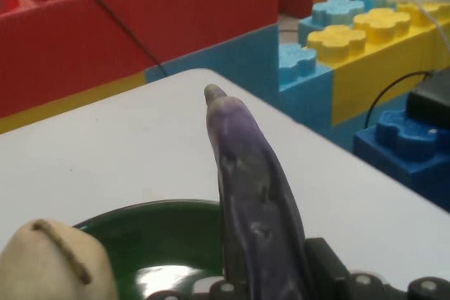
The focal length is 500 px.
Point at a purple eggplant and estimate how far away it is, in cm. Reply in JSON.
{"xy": [264, 259], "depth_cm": 17.2}
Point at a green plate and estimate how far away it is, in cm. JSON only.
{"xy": [163, 246], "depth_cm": 36.3}
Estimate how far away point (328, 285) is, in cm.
15.1
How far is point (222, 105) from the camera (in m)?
0.218
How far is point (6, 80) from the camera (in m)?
0.771
